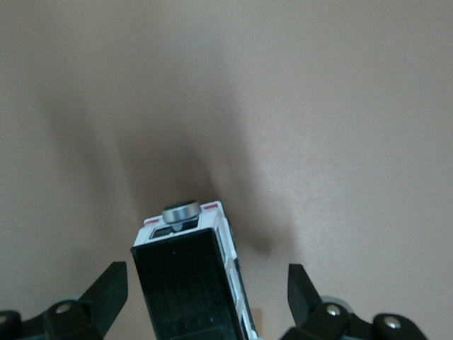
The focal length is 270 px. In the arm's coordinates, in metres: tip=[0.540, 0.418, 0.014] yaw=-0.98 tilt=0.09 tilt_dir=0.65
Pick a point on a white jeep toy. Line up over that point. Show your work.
White jeep toy: at (189, 280)
Where the gripper would land: (210, 270)
Gap right in the image ~ -0.007 m
Gap up in the image ~ 0.011 m, ignoring height (the point only appears below the landing spot because of the viewpoint)
Image right, in the arm's axes = (cos(yaw), sin(yaw)) = (cos(-0.98), sin(-0.98)) = (0.557, -0.830)
Image up, in the arm's axes = (-sin(yaw), cos(yaw)) = (0.830, 0.557)
Move = gap right * image right + gap up * image up = -0.007 * (0.557, -0.830) + 0.011 * (0.830, 0.557) = (0.005, 0.012) m
Target = tip + move = (0.540, 0.418) + (0.005, 0.012) = (0.545, 0.430) m
Length of the move = sqrt(0.005**2 + 0.012**2) = 0.013 m
Lined up before moving (within 0.02 m)? 0.013 < 0.02, so yes
